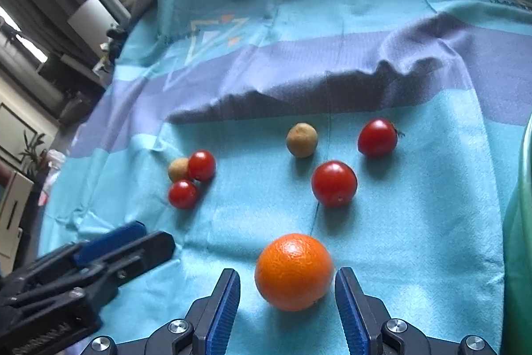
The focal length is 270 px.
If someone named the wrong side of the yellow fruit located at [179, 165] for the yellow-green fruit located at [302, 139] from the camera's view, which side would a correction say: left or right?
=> Right
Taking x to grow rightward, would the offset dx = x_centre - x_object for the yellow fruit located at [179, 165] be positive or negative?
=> Positive
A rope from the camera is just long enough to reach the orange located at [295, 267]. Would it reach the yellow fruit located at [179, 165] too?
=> No
